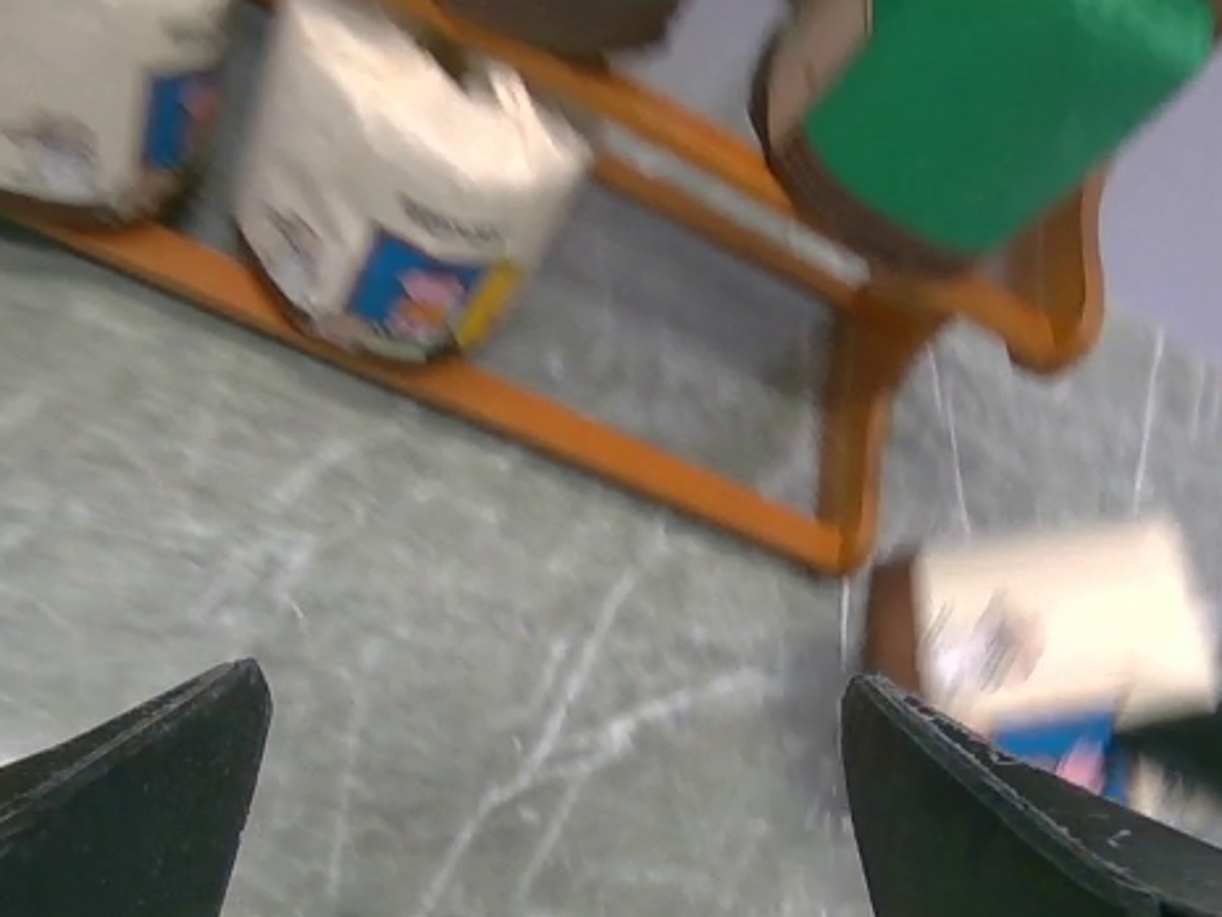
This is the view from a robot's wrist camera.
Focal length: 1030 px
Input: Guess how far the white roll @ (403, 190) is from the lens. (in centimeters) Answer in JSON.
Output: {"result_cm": 34.2}
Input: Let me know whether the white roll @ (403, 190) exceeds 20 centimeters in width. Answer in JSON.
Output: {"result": false}
